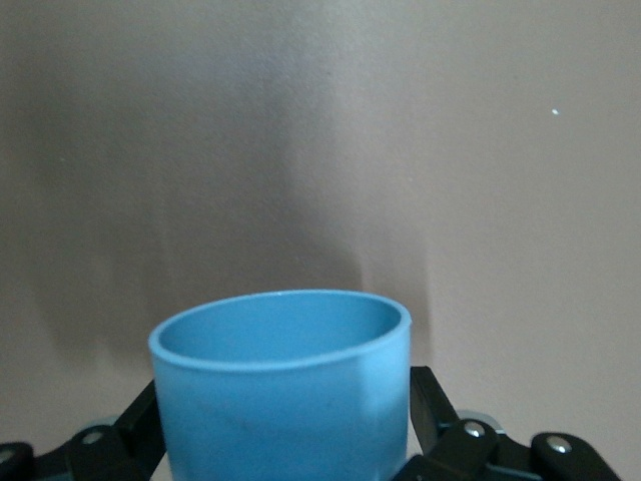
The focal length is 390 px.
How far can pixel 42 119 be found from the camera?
166 mm

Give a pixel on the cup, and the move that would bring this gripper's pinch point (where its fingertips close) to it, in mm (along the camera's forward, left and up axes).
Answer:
(285, 386), offset (-73, -2, 26)

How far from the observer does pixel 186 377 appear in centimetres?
9.6

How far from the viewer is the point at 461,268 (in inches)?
7.03

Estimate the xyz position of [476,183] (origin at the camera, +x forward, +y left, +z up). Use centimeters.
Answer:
(17.8, -7.1, 2.7)

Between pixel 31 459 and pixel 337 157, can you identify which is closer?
pixel 31 459

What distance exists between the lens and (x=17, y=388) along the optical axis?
0.173m

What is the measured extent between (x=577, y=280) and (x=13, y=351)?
0.261 meters

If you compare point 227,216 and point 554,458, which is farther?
point 227,216

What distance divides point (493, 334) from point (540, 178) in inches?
2.99

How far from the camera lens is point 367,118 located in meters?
0.174

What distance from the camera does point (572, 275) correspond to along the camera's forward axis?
0.598 ft

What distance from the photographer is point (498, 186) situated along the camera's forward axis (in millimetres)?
179

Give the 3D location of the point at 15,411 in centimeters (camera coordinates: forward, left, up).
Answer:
(17.3, 13.9, -7.6)

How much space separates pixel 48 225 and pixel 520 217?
0.700 feet

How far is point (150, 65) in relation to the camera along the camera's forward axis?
168 millimetres

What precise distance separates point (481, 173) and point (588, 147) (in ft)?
0.179

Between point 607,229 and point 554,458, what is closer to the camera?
point 554,458
